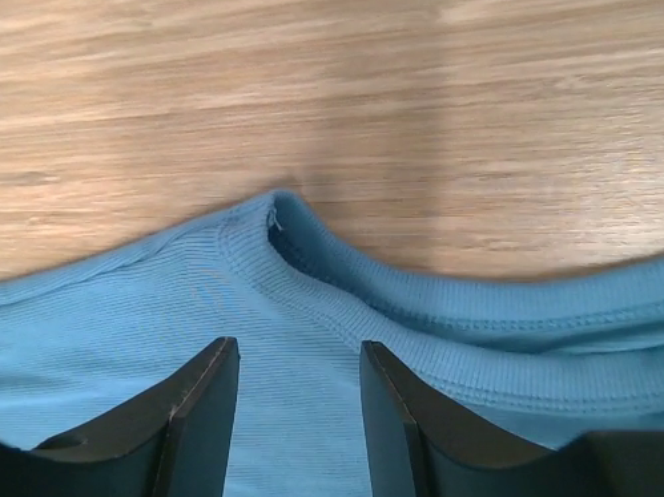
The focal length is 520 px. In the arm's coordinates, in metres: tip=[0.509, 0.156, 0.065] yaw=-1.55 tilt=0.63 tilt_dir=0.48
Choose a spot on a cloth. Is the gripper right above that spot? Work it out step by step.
Cloth: pixel (20, 359)
Going straight down, the gripper lands at: (325, 309)
Offset right in the image ≈ -0.155 m
Offset up in the image ≈ -0.049 m
Image right, in the arm's axes = (cos(yaw), sin(yaw)) = (cos(-1.55), sin(-1.55)) = (0.021, -1.000)
Image up, in the arm's axes = (-sin(yaw), cos(yaw)) = (1.000, 0.021)
Move = offset right · image right + offset up · image up = -0.155 · (0.021, -1.000) + (-0.049) · (1.000, 0.021) = (-0.052, 0.154) m
Target = tip + move = (0.509, 0.156) + (-0.052, 0.154) = (0.457, 0.310) m
Distance to move = √((-0.052)² + 0.154²) = 0.163 m
Lined up (within 0.02 m)? 0.163 ≥ 0.02, so no
